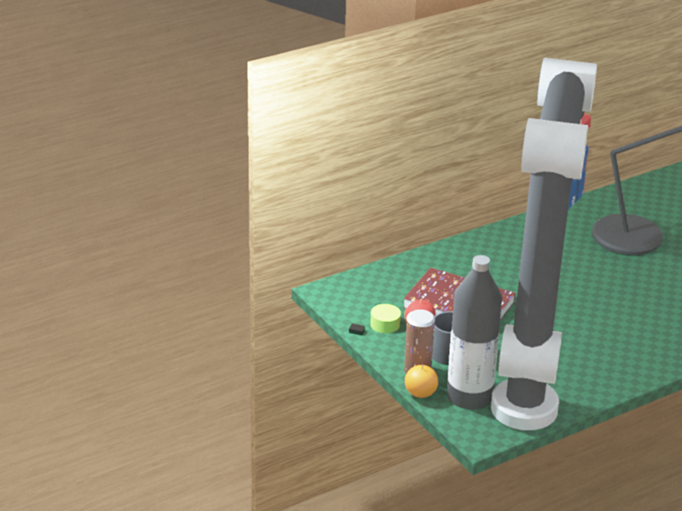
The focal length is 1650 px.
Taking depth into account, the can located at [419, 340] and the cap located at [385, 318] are 18 centimeters apart.
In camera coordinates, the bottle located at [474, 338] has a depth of 303 centimeters.
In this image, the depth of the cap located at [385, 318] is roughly 331 centimeters.
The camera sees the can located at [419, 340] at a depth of 313 centimeters.
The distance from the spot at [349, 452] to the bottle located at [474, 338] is 107 centimeters.
